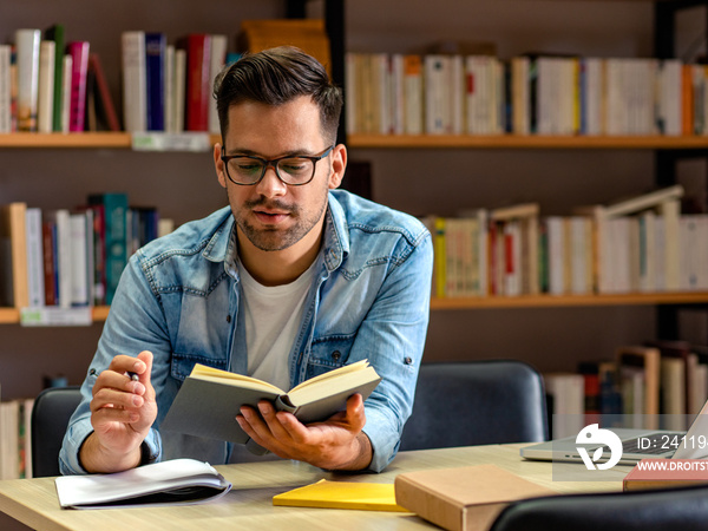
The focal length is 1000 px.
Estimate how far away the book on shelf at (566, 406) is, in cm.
301.2
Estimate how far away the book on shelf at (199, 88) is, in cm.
267.6
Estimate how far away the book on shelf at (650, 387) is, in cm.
307.6
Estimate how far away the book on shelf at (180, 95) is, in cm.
267.4
